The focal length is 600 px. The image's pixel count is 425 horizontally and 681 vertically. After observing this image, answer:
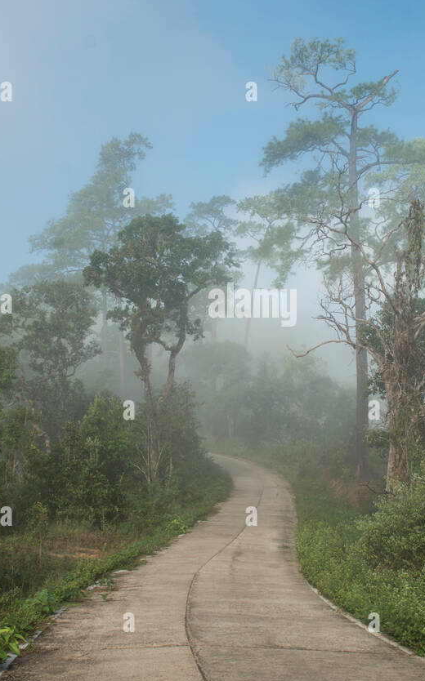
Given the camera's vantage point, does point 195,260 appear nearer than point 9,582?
No

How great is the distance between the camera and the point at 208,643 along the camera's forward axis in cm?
671

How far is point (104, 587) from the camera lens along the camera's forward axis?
1008 cm

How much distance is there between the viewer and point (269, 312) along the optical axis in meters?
74.3

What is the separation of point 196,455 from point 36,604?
20299mm

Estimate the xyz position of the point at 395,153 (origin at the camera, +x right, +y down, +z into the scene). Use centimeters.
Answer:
(954, -974, 3057)

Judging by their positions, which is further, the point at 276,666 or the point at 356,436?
the point at 356,436

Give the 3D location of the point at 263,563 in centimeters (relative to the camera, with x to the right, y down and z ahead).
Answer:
(109, 468, 1248)

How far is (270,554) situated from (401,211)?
73.9ft

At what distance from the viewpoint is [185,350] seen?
207 feet

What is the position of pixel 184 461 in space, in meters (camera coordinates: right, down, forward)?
(-1.19, 5.26, 26.01)

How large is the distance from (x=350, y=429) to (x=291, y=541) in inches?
973

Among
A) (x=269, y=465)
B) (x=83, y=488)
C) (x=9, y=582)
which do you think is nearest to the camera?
(x=9, y=582)

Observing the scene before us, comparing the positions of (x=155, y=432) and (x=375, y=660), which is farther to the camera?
(x=155, y=432)

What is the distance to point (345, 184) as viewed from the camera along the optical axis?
27608 mm

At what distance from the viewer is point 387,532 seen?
1108cm

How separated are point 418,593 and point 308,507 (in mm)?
11973

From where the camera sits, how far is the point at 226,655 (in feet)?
20.6

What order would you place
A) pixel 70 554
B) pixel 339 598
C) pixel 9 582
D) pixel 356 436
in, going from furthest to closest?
pixel 356 436 > pixel 70 554 > pixel 9 582 > pixel 339 598

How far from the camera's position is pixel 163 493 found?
19192 millimetres

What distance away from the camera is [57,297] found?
2944 cm

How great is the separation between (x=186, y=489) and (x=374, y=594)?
13.6 meters

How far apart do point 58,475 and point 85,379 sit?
35.3 m
